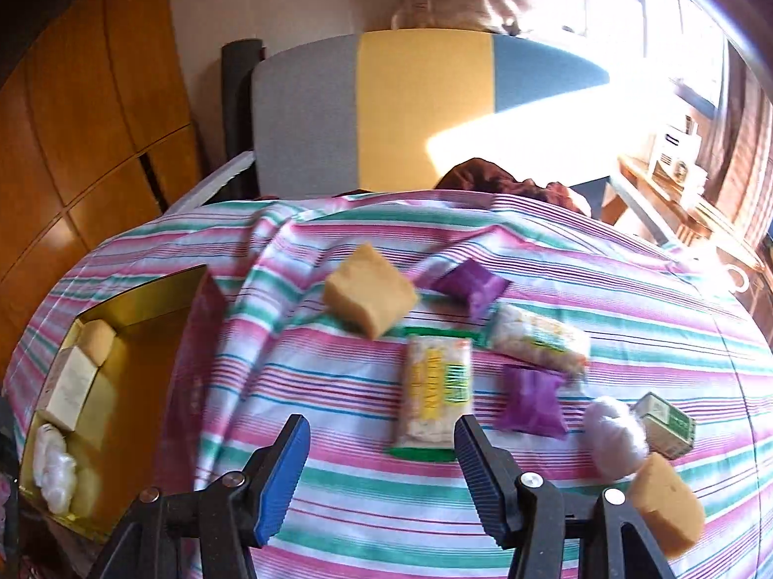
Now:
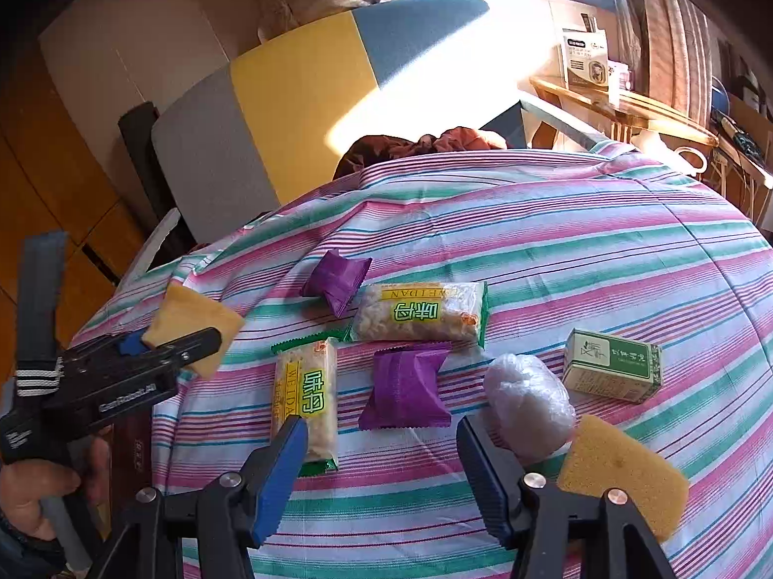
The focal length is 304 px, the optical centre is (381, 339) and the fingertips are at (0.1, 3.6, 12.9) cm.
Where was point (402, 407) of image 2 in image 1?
[537, 417]
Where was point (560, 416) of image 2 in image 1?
[639, 449]
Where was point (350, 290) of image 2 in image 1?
[488, 302]
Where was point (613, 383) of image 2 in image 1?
[664, 438]
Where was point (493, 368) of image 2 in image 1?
[598, 404]
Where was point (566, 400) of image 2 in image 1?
[644, 439]
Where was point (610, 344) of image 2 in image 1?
[669, 410]
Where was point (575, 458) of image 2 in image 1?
[641, 483]
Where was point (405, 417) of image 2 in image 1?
[535, 426]
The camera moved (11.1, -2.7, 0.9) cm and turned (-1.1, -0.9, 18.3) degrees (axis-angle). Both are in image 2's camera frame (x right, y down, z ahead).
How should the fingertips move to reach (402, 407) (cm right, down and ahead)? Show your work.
Same point in image 1: (537, 417)
Lens distortion: too large to triangulate
Estimated depth ≈ 17.8 cm
Right of the camera = (x - centre x) · depth / focal length = (402 - 381) · 17.8 / 304 = 1.2 cm
Down from the camera = (y - centre y) · depth / focal length = (407 - 339) · 17.8 / 304 = 4.0 cm
From the fingertips = (right, down, depth) - fingertips = (1.2, 4.0, 17.8) - (0.1, 3.6, 12.9) = (1.1, 0.4, 4.9) cm
Between the fingers? no
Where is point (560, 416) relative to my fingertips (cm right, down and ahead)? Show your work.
Same point in image 1: (639, 449)
Lens distortion: too large to triangulate
Estimated depth ≈ 14.0 cm
Right of the camera ≈ 9.7 cm
Down from the camera ≈ 4.1 cm
From the fingertips = (right, down, depth) - fingertips = (9.7, 4.1, 14.0) - (0.1, 3.6, 12.9) = (9.6, 0.5, 1.1) cm
Between the fingers? no
